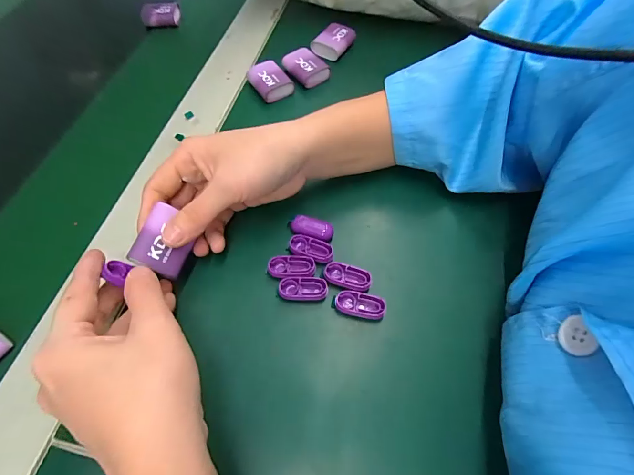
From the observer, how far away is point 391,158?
286mm

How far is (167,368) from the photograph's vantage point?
0.544ft

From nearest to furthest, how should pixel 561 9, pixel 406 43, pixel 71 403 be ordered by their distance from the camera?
pixel 71 403
pixel 561 9
pixel 406 43

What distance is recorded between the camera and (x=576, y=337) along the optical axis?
0.18 metres

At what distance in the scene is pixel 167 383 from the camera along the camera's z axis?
0.535ft

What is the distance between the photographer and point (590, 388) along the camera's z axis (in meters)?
0.16

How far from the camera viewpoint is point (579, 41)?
202mm

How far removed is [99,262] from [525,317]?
25.4cm

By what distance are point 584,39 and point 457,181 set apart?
118mm

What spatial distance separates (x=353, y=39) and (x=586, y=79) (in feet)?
0.86

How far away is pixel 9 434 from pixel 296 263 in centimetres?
20.2

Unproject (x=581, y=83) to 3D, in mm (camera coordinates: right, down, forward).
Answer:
(150, -88, 203)

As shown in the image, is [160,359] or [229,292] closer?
[160,359]

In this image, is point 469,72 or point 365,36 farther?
point 365,36

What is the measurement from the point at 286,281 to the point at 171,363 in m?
0.10

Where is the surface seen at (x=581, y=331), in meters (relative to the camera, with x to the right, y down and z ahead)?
(0.131, 0.047, 0.181)

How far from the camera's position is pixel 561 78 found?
0.21 m

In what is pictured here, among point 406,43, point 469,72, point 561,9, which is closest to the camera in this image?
point 561,9

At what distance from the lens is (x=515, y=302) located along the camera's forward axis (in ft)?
0.72

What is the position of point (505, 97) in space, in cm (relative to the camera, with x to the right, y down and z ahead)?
(12.9, -9.6, 24.5)

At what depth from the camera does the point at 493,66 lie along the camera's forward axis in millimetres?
264

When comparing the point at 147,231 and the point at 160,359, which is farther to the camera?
the point at 147,231

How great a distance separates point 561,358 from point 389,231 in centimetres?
14.5
